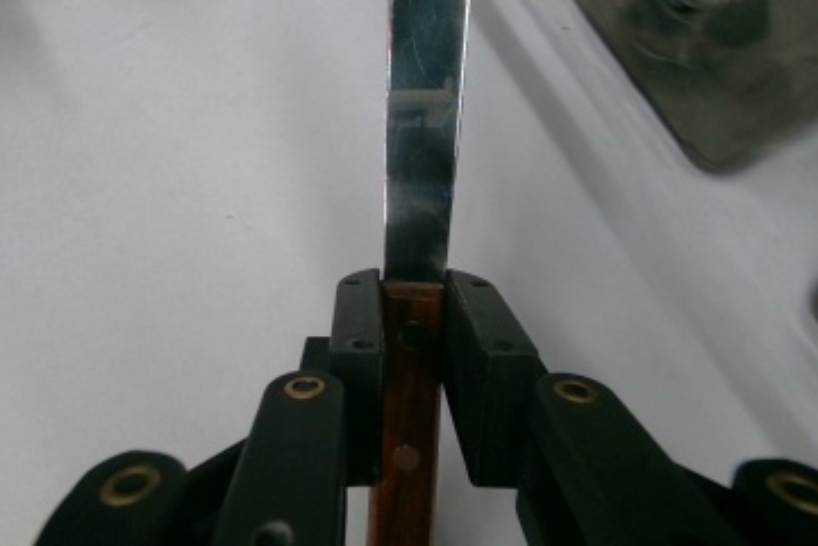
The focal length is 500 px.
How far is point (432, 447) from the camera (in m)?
0.088
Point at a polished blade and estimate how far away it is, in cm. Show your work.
Pixel: (437, 108)
Edge pixels: (386, 139), (454, 141)
Apparent size = sqrt((454 - 386)**2 + (141 - 139)**2) = 68 px
Physical size ~ 1.1 cm
Distance = focal length * physical size / apparent size = 500 * 1.1 / 68 = 8.1 cm
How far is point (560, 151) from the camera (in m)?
0.151
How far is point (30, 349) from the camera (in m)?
0.157
